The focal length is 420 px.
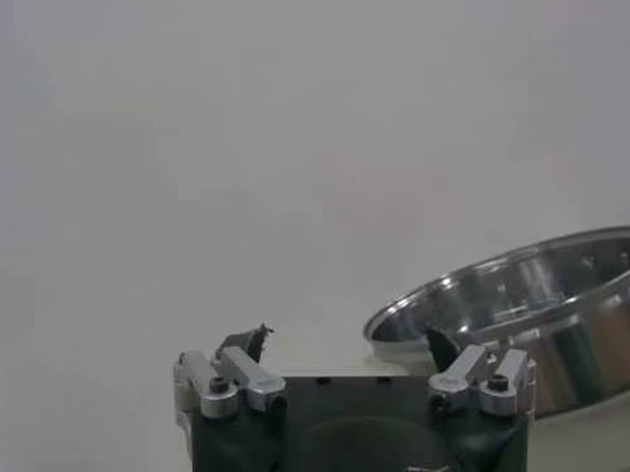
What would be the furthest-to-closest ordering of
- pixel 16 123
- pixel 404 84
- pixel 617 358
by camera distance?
pixel 404 84, pixel 16 123, pixel 617 358

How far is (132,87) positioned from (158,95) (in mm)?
38

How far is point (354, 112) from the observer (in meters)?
0.726

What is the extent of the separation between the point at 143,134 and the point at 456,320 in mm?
526

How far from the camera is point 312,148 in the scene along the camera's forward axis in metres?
0.713

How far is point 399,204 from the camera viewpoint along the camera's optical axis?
0.739 metres

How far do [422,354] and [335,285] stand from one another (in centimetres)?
36.5

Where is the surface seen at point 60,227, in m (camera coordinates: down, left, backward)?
(-0.012, 0.371, -0.622)

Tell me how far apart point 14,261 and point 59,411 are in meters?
0.229

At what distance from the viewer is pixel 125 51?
2.091 ft

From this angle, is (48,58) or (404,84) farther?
(404,84)

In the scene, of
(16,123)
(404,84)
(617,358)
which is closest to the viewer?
(617,358)

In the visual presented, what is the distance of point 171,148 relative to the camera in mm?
659

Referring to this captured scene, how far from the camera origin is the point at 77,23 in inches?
24.35

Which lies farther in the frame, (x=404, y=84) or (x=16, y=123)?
(x=404, y=84)

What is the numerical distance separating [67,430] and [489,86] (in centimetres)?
90.1

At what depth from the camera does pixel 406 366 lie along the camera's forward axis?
37.6 centimetres

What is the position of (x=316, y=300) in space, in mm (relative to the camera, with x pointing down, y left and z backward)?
(109, -3, -711)

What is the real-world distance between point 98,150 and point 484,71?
672 millimetres

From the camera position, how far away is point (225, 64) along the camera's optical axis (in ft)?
2.229

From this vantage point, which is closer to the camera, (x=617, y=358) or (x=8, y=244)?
(x=617, y=358)

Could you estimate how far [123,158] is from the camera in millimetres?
641

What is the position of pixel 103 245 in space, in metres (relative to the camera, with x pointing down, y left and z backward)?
(0.015, 0.317, -0.636)
